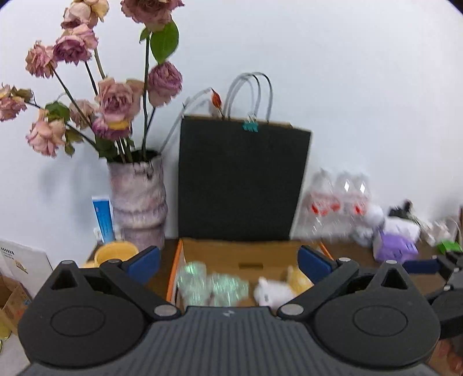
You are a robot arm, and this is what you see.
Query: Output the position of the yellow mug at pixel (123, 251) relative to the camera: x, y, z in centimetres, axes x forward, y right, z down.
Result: (41.1, -22.8, 12.1)
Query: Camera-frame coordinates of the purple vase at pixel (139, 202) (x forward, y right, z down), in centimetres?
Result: (42.1, -18.9, 1.8)
